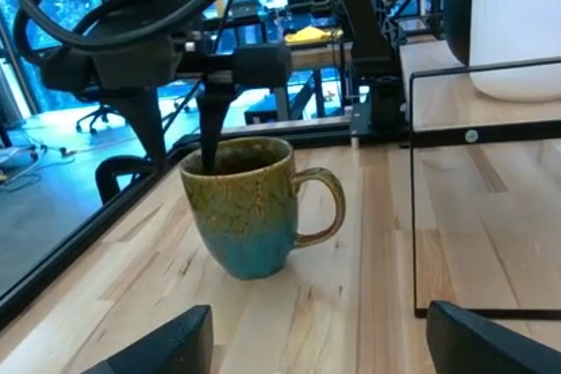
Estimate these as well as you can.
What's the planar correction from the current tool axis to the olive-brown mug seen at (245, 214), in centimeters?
3.8 centimeters left, 4.6 centimeters down
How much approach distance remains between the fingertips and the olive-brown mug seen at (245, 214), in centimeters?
26.3 centimeters
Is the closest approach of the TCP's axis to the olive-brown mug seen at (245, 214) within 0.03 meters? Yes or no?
No
